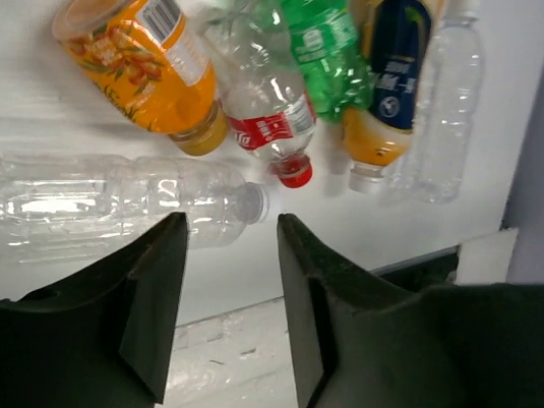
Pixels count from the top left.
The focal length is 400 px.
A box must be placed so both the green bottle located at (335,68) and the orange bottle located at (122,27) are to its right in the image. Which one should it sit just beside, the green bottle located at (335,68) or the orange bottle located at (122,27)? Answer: the orange bottle
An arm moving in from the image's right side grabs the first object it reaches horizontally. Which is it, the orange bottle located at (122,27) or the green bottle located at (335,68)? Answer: the green bottle
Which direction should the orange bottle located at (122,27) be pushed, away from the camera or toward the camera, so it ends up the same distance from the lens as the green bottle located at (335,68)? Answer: away from the camera
